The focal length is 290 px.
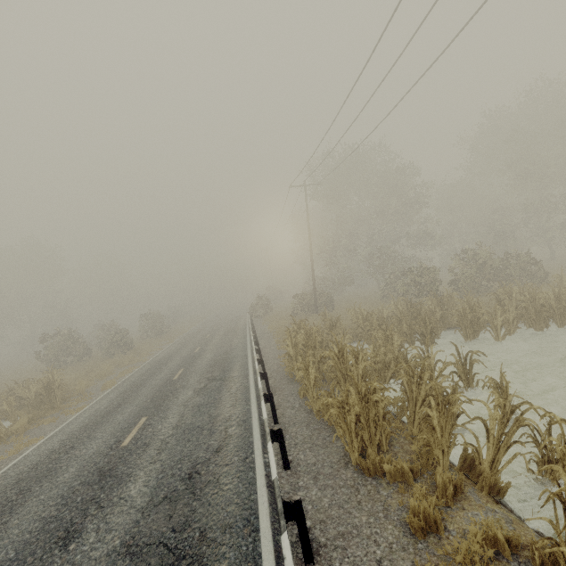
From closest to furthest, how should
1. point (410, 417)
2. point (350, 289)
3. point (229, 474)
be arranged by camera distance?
point (229, 474), point (410, 417), point (350, 289)

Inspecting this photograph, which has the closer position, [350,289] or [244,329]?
[244,329]

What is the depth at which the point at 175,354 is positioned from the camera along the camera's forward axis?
2037cm

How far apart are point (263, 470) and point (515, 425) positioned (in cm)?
470

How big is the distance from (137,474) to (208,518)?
101 inches

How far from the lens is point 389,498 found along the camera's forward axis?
15.3ft

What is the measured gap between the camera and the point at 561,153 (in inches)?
918

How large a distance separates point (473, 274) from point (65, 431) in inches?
887

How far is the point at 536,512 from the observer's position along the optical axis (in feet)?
15.3

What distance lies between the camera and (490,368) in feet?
32.8

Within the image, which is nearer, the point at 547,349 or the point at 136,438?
the point at 136,438

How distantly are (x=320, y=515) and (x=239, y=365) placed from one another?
9.93 meters

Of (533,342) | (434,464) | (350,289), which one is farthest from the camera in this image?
(350,289)

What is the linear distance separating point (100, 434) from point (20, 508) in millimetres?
2975

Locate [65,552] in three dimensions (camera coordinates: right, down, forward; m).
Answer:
(-3.48, 4.31, 4.57)

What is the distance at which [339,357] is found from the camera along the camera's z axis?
7.86 m

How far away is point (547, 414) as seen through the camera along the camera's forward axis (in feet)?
11.5

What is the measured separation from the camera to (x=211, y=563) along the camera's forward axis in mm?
3946

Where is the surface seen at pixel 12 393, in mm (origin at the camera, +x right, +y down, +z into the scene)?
(-14176, 5812, 14993)

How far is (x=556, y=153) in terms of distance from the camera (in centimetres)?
2488

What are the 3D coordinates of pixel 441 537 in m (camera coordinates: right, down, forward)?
(2.16, 3.46, 3.88)

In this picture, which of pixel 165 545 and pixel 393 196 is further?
pixel 393 196

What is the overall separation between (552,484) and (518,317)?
879 centimetres
